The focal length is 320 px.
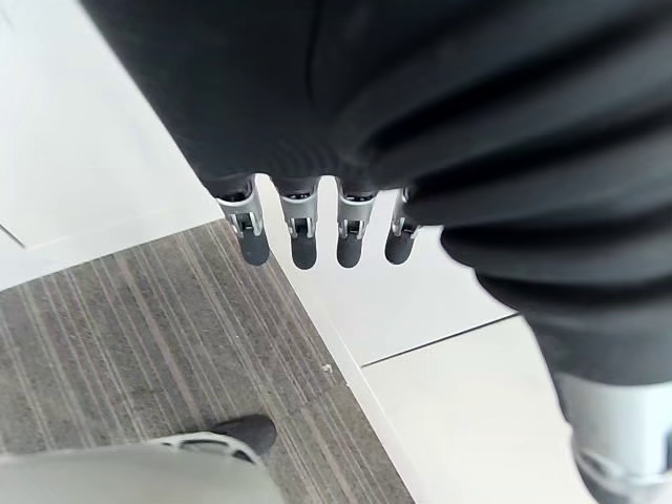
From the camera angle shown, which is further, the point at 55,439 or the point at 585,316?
the point at 55,439

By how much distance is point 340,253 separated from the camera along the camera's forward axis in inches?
6.39

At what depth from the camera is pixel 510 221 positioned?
0.07m

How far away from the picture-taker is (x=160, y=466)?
0.13 metres

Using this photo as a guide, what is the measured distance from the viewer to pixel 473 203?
0.07 m

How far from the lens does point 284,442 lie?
0.57 meters

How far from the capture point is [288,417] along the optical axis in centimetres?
59.0

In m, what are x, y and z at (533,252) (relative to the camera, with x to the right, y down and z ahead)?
(0.040, -0.002, 0.068)

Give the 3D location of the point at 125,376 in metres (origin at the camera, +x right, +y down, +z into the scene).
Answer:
(-0.374, 0.195, 0.541)

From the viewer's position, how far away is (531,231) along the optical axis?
6.8 centimetres

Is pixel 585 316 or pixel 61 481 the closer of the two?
pixel 585 316

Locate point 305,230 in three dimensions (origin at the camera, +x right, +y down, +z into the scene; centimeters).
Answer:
(-1.9, -1.5, 15.0)

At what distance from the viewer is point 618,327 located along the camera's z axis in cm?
6.6

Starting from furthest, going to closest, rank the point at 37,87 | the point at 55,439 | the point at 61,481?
1. the point at 55,439
2. the point at 37,87
3. the point at 61,481

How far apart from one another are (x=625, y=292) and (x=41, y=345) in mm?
734

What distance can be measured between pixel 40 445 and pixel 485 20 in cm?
72.9

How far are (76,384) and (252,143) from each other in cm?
65.2

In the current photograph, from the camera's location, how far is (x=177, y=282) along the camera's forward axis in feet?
1.99

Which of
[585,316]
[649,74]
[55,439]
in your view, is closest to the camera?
[649,74]

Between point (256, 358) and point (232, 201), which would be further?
point (256, 358)

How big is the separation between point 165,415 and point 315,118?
631mm

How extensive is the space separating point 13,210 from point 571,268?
52.5 centimetres

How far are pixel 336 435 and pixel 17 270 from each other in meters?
0.60
